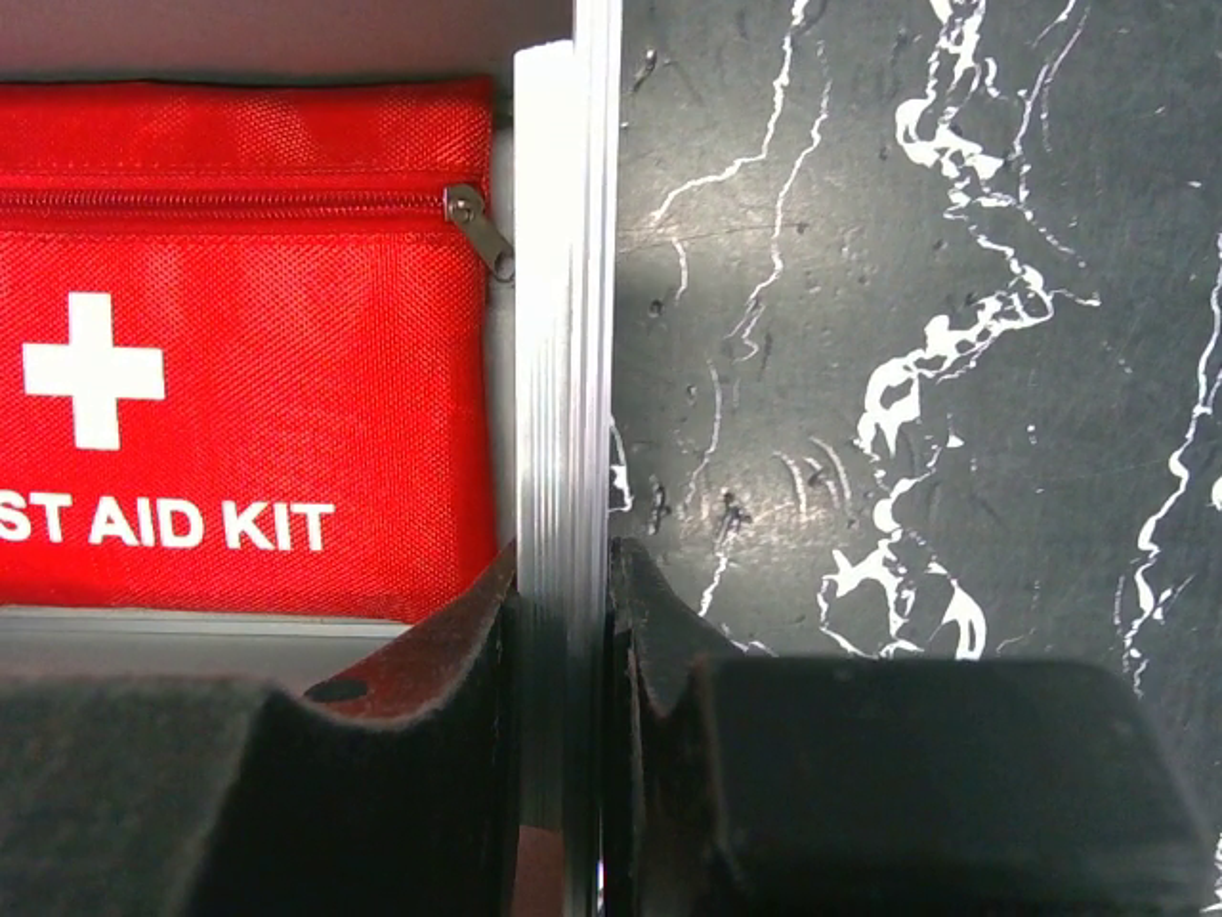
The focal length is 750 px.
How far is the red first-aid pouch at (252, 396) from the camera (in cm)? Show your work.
Real size: about 12.7 cm
Edge pixels: (252, 90), (252, 610)
Apparent size = 610 - 90 = 520 px
Depth = focal length * real size / apparent size = 750 * 12.7 / 520 = 18.3 cm
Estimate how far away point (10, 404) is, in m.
0.18
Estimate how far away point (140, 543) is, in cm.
19.0
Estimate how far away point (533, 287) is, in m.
0.11
